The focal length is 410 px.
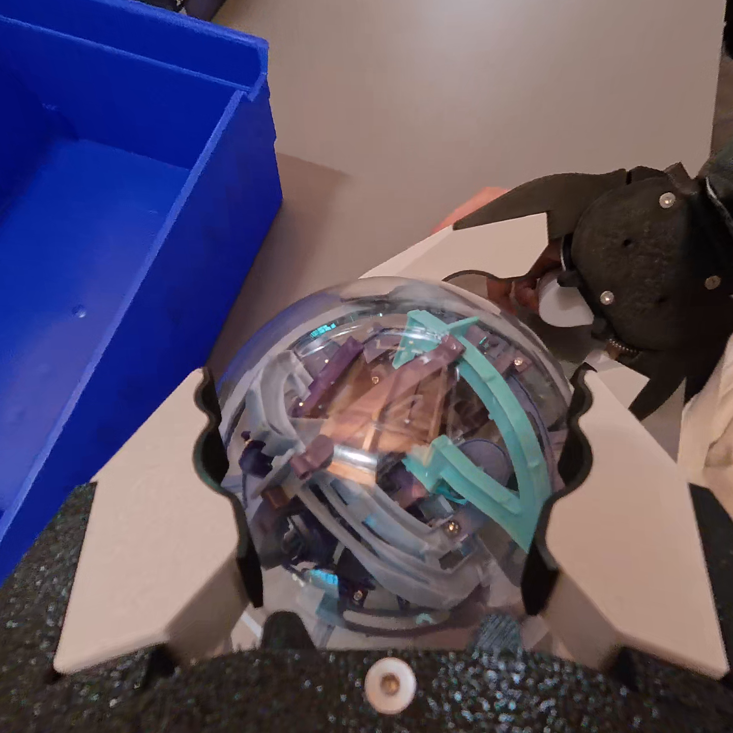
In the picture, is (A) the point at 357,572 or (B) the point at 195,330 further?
(B) the point at 195,330

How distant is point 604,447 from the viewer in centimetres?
9.0

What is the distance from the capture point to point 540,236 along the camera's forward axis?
0.180 metres

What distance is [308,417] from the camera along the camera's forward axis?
12.1 centimetres

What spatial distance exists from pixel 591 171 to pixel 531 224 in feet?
0.678

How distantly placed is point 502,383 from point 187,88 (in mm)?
269

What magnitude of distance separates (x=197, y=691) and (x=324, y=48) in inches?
17.89

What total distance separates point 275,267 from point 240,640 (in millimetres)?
235

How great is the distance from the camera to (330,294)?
0.145 meters

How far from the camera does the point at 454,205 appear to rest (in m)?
0.322

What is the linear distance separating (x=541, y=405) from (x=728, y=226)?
9.9 cm

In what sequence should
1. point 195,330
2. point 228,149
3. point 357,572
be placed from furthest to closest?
point 195,330
point 228,149
point 357,572

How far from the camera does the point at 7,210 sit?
32.6 cm

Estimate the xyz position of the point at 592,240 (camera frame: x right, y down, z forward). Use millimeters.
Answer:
(97, -53, 175)

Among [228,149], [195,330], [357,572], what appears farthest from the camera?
[195,330]

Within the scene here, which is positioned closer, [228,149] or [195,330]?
[228,149]

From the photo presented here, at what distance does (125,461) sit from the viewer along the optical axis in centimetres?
9.2

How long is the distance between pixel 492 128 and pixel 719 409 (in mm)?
284

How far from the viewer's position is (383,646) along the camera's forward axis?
115mm

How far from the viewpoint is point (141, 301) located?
19.2cm

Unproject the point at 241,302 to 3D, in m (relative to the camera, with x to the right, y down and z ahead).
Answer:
(-0.085, -0.043, 0.299)

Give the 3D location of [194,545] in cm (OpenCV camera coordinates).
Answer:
(-3.0, 3.2, 7.1)
